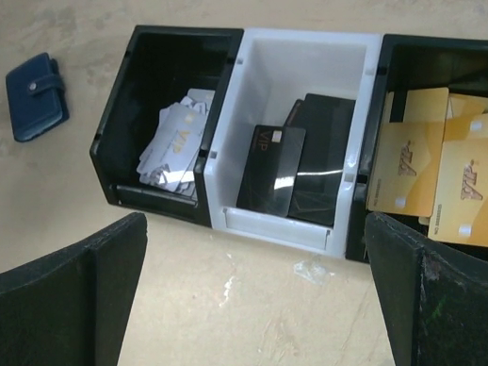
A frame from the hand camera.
What translation, in centimetres, carries the fingertip point onto the gold card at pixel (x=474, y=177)? Express it along the camera axes: x right, y down, z forward.
=> (16.9, -1.8, 13.4)
